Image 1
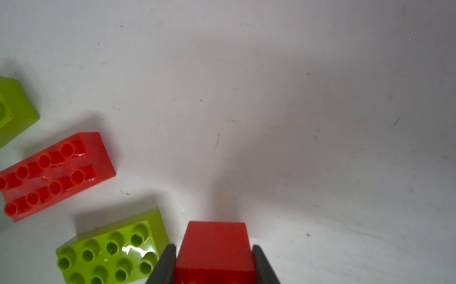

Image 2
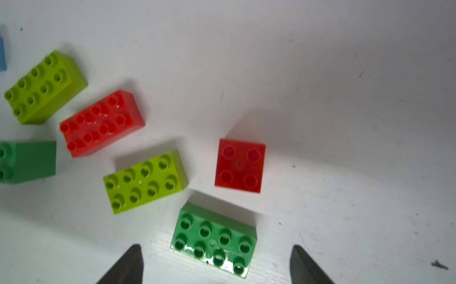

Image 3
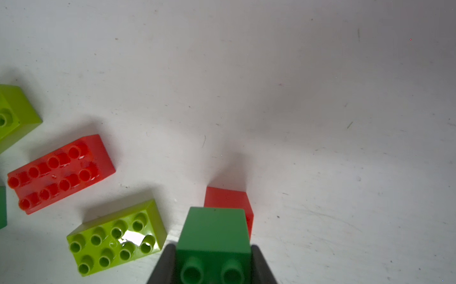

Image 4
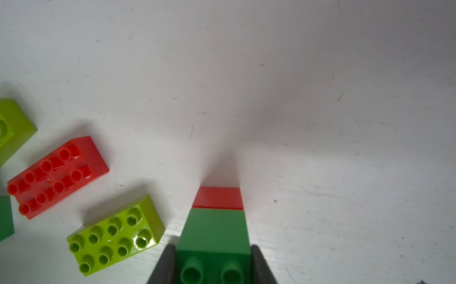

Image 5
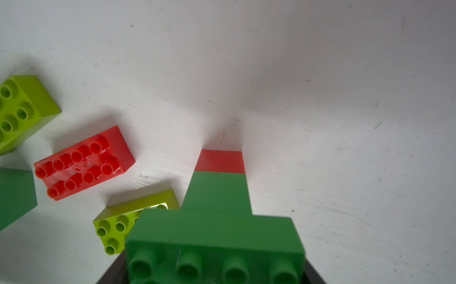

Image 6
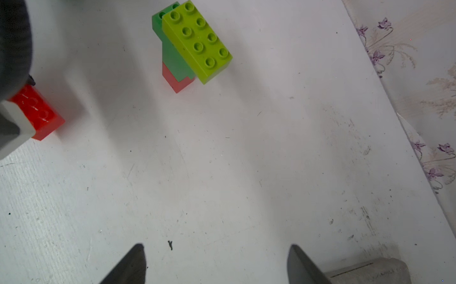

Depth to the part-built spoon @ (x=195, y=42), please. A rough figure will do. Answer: Around 7 inches
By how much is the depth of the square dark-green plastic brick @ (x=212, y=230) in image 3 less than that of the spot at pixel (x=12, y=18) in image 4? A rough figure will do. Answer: 2 inches
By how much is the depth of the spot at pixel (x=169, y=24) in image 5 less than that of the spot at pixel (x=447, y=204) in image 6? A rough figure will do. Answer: 12 inches
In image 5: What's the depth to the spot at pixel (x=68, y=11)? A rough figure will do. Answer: Around 5 inches
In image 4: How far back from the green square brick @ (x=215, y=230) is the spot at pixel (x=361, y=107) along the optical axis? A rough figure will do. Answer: Around 3 inches
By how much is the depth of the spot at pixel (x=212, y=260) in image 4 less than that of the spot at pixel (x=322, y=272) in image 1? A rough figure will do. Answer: 3 inches
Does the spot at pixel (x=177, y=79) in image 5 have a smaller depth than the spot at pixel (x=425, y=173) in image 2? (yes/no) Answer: Yes
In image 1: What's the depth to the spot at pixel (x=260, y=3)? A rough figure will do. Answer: Around 5 inches
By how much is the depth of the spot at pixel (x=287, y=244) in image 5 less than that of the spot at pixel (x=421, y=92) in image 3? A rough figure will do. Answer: 4 inches
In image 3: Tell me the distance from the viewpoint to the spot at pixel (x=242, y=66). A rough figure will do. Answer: Around 6 inches
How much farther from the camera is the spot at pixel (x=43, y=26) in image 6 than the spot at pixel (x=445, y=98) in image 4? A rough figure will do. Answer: 3 inches
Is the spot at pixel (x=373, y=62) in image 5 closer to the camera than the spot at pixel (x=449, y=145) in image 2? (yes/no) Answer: Yes
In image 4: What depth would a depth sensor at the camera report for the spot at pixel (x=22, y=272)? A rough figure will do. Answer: Around 7 inches
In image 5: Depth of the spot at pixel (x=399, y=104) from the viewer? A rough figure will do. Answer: Around 6 inches
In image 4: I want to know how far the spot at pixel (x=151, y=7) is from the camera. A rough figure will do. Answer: Around 6 inches
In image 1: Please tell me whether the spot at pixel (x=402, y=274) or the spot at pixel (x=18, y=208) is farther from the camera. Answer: The spot at pixel (x=402, y=274)
